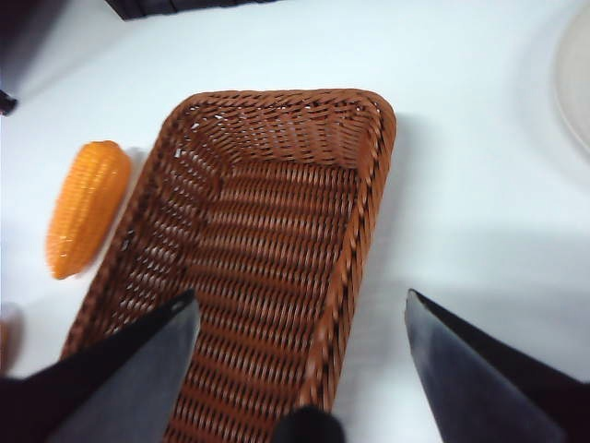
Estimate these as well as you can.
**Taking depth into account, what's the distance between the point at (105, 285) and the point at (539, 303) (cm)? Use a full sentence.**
Between the point at (105, 285) and the point at (539, 303), the distance is 29.5 cm.

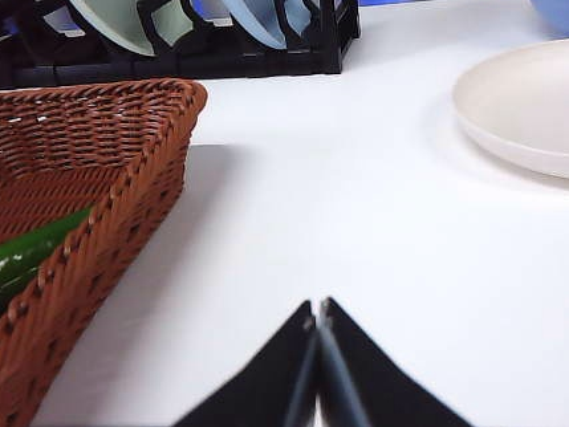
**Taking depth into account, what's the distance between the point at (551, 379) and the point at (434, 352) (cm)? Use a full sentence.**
Between the point at (551, 379) and the point at (434, 352), the distance is 4.9 cm.

